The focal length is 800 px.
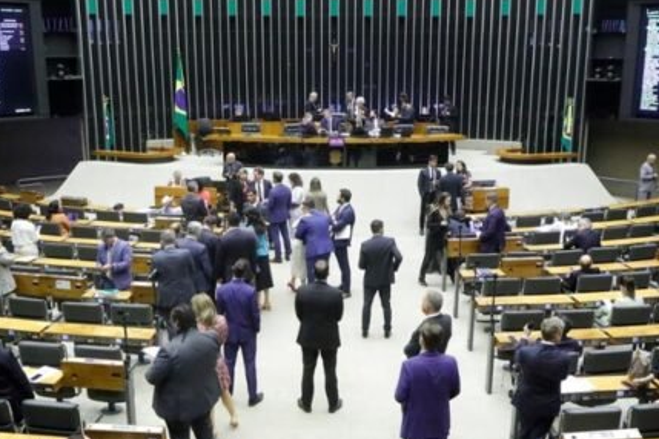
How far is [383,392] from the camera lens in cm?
754

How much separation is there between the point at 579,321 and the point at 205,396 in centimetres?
395

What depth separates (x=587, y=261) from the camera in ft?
28.0

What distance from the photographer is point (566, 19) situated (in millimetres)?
18273

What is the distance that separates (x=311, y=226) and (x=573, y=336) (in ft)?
10.9

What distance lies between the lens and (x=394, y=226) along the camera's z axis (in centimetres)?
1452

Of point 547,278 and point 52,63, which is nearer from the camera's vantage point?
point 547,278

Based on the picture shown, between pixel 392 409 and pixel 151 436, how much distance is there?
9.14 feet

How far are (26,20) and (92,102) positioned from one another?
3.09 meters

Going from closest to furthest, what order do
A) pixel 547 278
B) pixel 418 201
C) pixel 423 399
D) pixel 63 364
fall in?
pixel 423 399, pixel 63 364, pixel 547 278, pixel 418 201

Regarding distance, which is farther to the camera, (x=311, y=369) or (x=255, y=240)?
(x=255, y=240)

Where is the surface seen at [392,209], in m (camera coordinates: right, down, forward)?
(1.18, -0.19, 15.01)

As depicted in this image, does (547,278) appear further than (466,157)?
No

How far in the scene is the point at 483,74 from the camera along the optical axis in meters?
19.8

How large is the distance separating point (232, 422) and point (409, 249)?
6636mm

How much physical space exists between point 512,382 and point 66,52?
13864mm

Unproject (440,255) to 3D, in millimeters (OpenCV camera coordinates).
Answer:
(1514, 496, 10940)

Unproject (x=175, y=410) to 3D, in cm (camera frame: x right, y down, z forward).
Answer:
(-105, 131, 544)

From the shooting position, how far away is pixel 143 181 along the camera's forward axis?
16.0m

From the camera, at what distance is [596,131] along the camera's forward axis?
19155 millimetres

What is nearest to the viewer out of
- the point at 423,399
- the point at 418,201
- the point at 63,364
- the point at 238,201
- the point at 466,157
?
the point at 423,399

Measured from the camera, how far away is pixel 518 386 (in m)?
5.70

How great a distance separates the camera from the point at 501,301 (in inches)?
321
